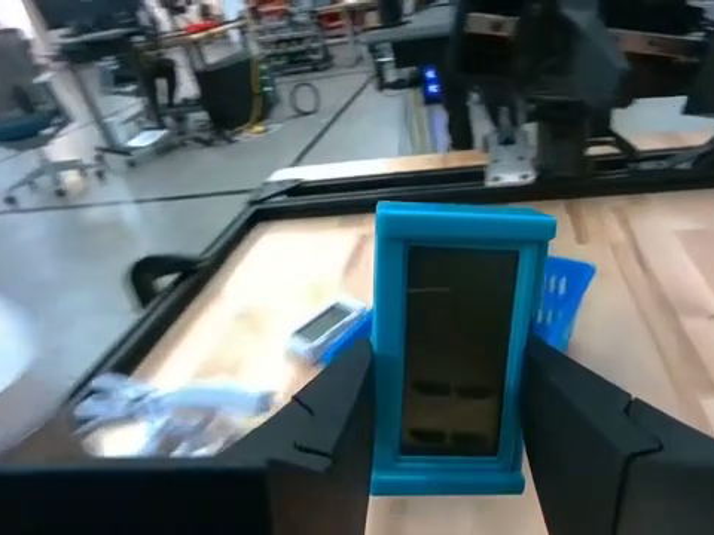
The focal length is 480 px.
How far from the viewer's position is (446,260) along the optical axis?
0.090 metres

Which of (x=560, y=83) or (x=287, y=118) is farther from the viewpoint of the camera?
(x=287, y=118)

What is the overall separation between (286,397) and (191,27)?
193.51 inches

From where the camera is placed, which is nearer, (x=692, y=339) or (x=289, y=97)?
(x=692, y=339)

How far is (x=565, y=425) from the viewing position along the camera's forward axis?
0.073 metres

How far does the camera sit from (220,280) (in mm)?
501

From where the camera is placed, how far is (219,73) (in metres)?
4.213

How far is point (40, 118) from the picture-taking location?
12.074 ft

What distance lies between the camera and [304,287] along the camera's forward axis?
0.459 m

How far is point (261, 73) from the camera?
455.3 centimetres

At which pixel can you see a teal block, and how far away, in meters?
[463, 345], 0.093 meters

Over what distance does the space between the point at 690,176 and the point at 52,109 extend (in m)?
4.361

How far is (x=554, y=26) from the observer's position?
0.217 meters

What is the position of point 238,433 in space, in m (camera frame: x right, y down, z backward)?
(-0.074, 0.105, -0.311)

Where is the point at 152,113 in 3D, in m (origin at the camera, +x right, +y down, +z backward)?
(-1.740, -1.321, -4.326)

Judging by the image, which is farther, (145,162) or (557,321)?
(145,162)

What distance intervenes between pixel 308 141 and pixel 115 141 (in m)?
1.730

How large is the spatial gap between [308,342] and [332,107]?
467.5 cm
